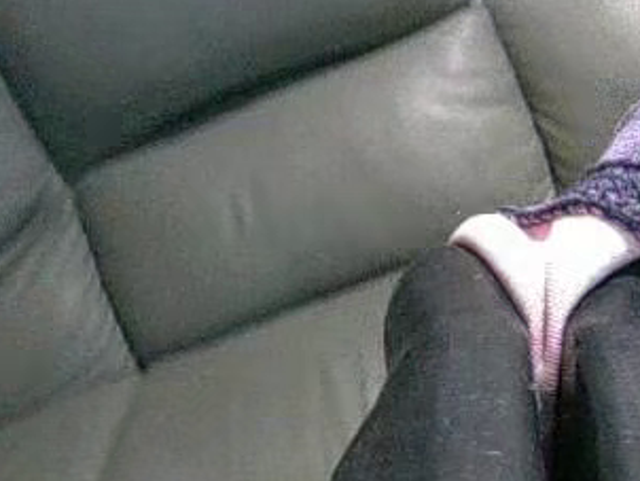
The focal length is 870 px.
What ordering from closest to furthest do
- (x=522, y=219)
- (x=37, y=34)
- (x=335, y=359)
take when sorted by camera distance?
1. (x=522, y=219)
2. (x=335, y=359)
3. (x=37, y=34)

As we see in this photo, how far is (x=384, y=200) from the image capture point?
36.06 inches

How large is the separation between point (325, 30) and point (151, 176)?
252mm

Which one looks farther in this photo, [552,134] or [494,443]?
[552,134]

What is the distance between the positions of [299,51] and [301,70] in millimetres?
25

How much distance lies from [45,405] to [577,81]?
2.238 feet

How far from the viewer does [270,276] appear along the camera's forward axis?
948mm

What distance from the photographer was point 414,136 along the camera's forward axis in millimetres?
916

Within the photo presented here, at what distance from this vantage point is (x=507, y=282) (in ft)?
0.271

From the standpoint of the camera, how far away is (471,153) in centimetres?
91.2

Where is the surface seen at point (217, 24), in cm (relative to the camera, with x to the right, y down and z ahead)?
(-10.5, -22.7, 93.5)

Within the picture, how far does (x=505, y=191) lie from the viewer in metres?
0.913

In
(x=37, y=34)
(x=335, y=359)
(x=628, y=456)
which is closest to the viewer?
(x=628, y=456)

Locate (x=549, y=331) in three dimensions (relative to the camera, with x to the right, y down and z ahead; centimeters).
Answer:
(2.2, 0.9, 7.9)

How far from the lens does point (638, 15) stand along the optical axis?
87.3 cm

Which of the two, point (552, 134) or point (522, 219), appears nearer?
point (522, 219)

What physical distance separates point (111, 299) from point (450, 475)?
39.32 inches

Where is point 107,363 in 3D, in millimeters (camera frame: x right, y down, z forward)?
(-234, 138, 1019)

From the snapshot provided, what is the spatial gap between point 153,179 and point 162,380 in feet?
0.725

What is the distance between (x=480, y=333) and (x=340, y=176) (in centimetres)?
85.5

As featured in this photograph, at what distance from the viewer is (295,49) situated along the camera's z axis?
952 mm

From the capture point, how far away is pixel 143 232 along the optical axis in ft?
3.278

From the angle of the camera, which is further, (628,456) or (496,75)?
(496,75)
